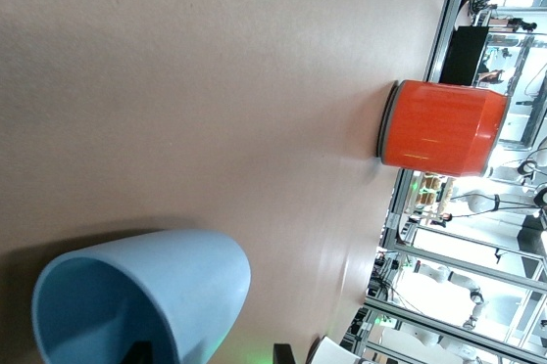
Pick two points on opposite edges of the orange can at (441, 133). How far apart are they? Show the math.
Real span: about 16.8 cm
Edge pixels: (435, 172), (449, 85)
Span in pixels = sqrt((449 - 435)^2 + (172 - 85)^2) = 88 px
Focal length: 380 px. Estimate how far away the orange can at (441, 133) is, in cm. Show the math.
Distance = focal length * real span / span in pixels = 380 * 16.8 / 88 = 72.5 cm
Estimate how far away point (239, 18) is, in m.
0.24
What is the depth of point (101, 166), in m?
0.18
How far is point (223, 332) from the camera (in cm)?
17.9
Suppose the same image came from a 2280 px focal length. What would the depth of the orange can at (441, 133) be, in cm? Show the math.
Distance = focal length * real span / span in pixels = 2280 * 16.8 / 88 = 435.3 cm
